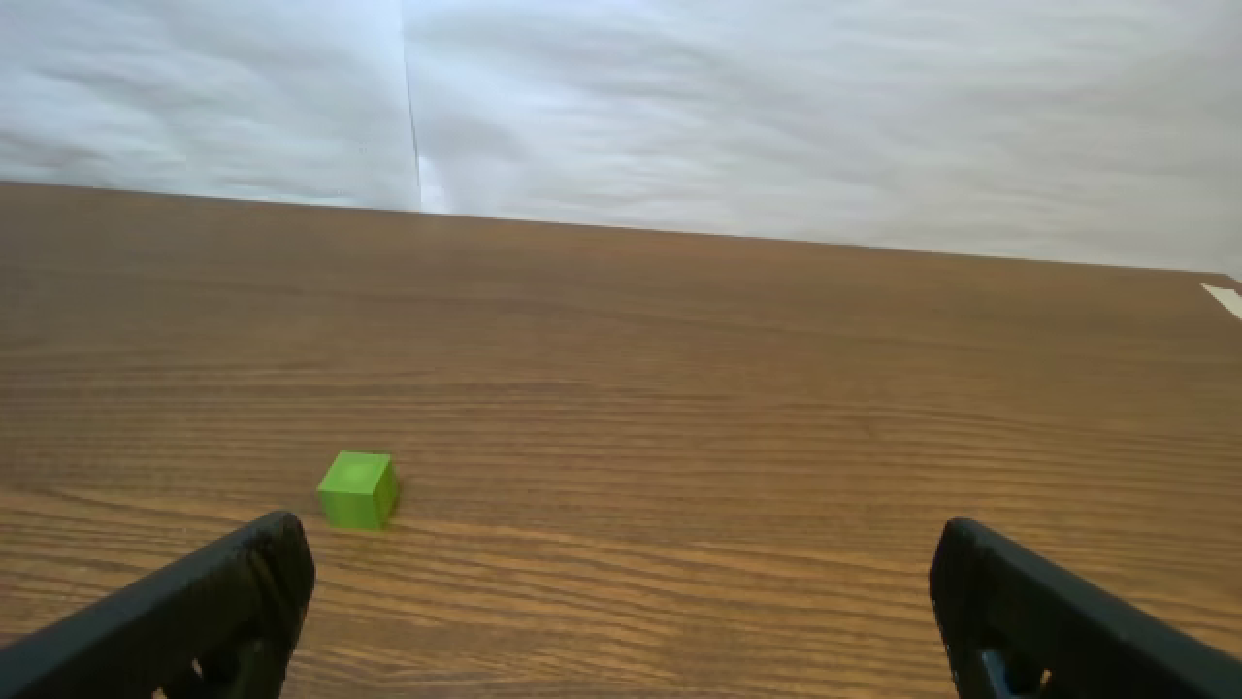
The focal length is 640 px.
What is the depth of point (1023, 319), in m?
0.523
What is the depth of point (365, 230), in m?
0.599
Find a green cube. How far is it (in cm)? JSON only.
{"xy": [359, 482], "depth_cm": 30.5}
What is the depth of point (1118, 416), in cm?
41.8
